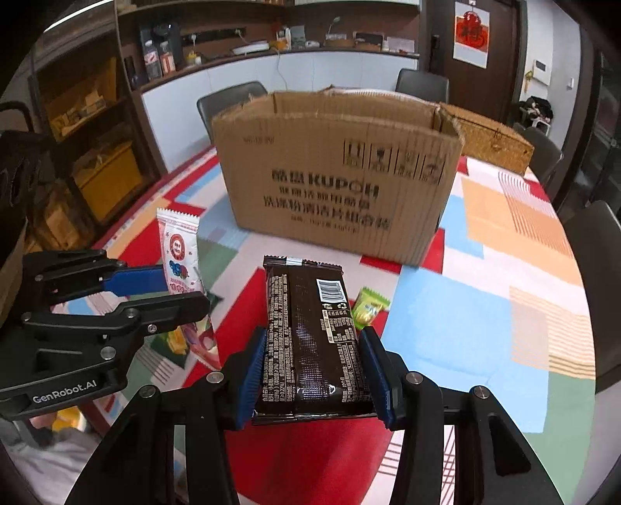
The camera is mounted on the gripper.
Question: Looking at this photo, what's the depth of the patchwork tablecloth at (x=484, y=310)? Roughly is fine. Use a full sentence.
Answer: Along the camera's viewing axis, the patchwork tablecloth at (x=484, y=310) is 21 cm out.

Question: What's the distance to the small green candy packet at (x=369, y=305) from the camera position? Roughly is fine. Use a full sentence.
Answer: Looking through the camera, the small green candy packet at (x=369, y=305) is about 22 cm away.

Question: I want to know how far the spot at (x=144, y=227) is from the camera. Roughly is fine. Use a full sentence.
Answer: The spot at (x=144, y=227) sits 34 cm from the camera.

Question: Identify whichever of the woven basket at (x=493, y=140) and the dark brown snack packet at (x=310, y=330) lies farther from the camera. Use a full sentence.
Answer: From the camera's viewpoint, the farther of the woven basket at (x=493, y=140) and the dark brown snack packet at (x=310, y=330) is the woven basket.

